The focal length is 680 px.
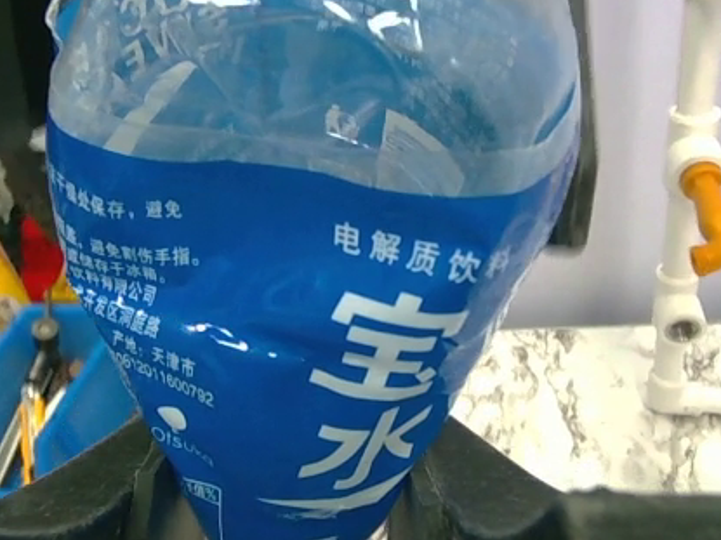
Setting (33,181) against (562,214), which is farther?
(33,181)

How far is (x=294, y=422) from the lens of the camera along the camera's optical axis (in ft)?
0.249

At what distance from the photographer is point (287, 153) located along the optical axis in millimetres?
66

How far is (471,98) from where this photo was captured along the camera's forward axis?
0.066 m

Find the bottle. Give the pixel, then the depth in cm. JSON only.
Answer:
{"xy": [315, 243], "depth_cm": 6.8}

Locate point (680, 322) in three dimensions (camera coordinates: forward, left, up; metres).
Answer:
(0.580, -0.269, -0.044)

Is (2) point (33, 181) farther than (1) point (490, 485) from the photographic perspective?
Yes

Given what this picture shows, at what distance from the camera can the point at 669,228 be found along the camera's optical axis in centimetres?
55.9

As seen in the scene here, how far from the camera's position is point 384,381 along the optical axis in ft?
0.244

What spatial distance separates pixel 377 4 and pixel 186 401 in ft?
0.156

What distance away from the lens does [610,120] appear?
0.684 metres

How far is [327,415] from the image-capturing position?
0.076 m

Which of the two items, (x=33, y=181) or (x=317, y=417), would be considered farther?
(x=33, y=181)

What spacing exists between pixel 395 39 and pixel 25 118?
0.107 metres

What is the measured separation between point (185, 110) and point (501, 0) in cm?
3.3

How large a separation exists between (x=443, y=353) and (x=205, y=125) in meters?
0.035

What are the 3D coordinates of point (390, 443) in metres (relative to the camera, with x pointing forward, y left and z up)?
(0.082, -0.003, -0.021)

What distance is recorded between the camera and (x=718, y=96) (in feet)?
2.149
